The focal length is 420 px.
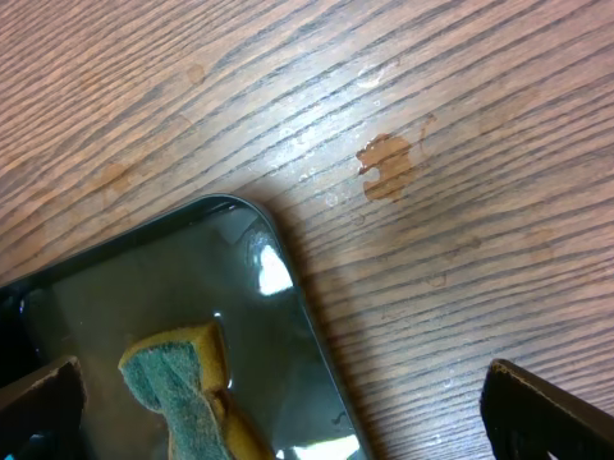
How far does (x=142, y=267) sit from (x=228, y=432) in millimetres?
100

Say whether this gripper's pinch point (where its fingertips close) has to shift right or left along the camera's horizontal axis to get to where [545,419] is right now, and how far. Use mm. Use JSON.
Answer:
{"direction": "right", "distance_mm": 48}

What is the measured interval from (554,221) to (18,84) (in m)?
0.287

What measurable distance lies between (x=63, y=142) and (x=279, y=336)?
0.162 m

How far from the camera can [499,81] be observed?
189mm

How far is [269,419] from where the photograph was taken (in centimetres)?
23.3

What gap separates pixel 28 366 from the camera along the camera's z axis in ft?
0.774

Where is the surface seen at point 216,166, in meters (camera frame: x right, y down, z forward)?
(-0.047, -0.033, 0.214)

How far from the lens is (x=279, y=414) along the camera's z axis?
23.2 centimetres

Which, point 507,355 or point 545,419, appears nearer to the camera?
point 545,419

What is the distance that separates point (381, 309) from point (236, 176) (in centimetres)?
10.2

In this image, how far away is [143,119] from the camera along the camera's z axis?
21.5 cm

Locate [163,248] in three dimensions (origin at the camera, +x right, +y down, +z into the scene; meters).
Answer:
(-0.079, 0.010, 0.223)

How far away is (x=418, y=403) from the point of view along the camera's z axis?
0.728 feet

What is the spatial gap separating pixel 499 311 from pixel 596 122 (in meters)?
0.095

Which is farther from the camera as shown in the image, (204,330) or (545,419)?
(204,330)

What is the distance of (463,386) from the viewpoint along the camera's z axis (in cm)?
21.7

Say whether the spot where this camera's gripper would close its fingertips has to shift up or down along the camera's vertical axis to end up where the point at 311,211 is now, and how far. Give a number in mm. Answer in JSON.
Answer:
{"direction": "up", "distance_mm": 44}

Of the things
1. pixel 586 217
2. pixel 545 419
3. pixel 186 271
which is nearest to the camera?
pixel 545 419

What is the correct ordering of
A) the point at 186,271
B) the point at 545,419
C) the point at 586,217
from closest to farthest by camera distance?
1. the point at 545,419
2. the point at 586,217
3. the point at 186,271

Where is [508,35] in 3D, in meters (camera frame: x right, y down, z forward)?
(0.088, -0.085, 0.186)

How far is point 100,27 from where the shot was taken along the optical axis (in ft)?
0.684

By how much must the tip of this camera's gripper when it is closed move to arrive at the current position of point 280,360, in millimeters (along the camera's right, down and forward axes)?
(-8, 37, 131)

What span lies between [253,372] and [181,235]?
8.6cm

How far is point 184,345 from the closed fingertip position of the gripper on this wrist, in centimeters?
12.5

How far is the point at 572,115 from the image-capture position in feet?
0.617
